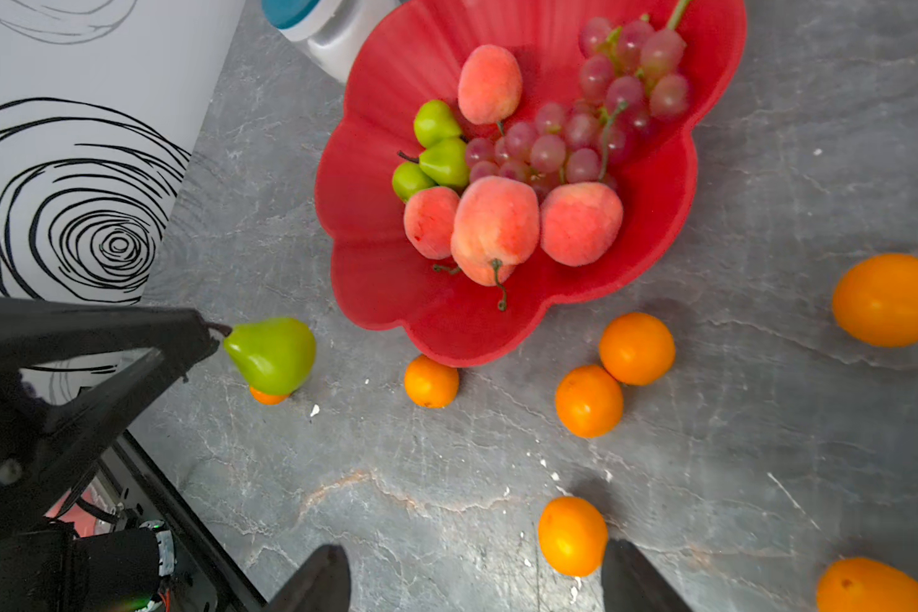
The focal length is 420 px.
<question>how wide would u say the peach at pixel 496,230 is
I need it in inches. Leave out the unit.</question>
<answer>1.6</answer>
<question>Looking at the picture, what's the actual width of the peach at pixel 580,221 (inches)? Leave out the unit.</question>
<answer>1.5</answer>
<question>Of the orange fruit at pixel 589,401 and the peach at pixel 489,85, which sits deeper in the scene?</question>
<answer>peach</answer>
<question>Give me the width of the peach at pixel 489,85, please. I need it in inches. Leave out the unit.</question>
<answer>1.5</answer>
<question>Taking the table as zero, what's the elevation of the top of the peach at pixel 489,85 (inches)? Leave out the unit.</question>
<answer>1.7</answer>
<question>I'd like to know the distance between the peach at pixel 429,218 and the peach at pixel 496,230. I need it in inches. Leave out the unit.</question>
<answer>3.1</answer>
